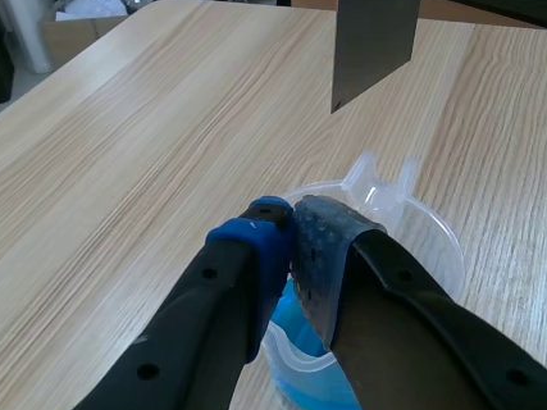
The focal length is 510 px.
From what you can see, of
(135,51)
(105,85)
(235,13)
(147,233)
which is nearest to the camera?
(147,233)

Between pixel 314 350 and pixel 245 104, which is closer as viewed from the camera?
pixel 314 350

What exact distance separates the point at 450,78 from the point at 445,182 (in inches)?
5.76

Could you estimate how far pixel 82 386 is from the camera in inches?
10.44

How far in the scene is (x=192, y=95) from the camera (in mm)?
481

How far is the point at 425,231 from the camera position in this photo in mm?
226

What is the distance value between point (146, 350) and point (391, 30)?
6.73 inches

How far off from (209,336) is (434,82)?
1.445 feet

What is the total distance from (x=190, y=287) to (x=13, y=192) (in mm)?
360

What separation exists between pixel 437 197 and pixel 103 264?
23.3 centimetres

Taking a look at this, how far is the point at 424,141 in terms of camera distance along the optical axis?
405mm

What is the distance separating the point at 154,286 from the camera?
0.314m

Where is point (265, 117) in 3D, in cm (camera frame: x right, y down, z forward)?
(-0.7, -7.7, 44.6)

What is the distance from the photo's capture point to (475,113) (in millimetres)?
428

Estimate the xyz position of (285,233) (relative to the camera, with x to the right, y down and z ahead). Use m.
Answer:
(0.003, 0.007, 0.120)

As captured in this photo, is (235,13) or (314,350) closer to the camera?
(314,350)

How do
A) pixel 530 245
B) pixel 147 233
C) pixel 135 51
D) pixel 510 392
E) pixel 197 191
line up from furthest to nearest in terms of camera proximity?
pixel 135 51
pixel 197 191
pixel 147 233
pixel 530 245
pixel 510 392

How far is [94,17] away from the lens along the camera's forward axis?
1.975m

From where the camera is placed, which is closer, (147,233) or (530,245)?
(530,245)

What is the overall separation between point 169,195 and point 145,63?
0.732 feet

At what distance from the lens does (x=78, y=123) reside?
460 millimetres

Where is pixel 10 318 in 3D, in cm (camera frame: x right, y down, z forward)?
(-16.4, 7.1, 30.1)

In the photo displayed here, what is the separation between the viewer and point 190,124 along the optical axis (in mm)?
446
